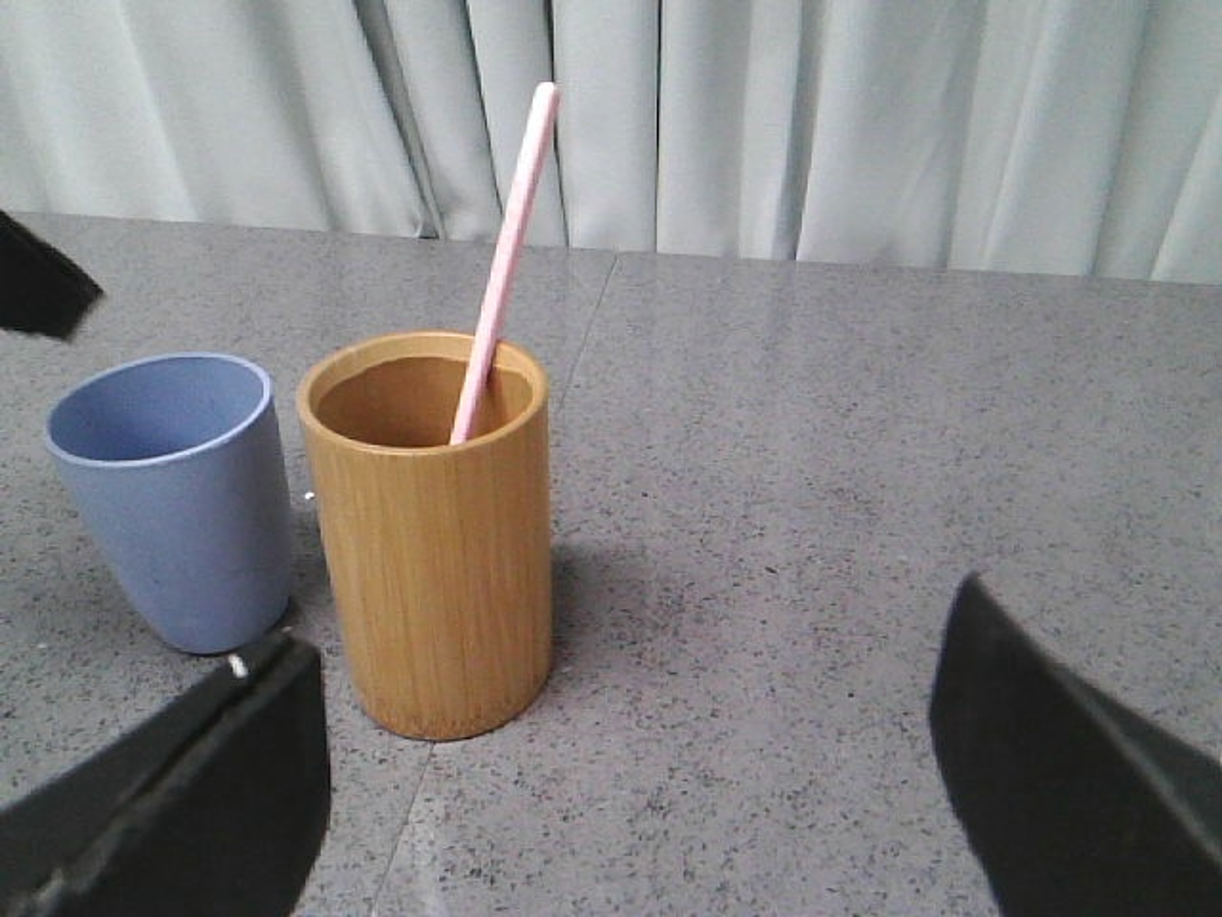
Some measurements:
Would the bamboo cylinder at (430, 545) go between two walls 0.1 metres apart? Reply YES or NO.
YES

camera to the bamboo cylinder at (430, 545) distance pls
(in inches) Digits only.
11.8

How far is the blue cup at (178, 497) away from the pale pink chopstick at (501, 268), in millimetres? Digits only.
138

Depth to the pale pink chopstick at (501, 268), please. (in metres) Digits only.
0.325

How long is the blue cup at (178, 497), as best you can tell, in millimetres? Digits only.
120

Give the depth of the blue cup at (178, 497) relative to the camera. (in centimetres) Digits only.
33.1

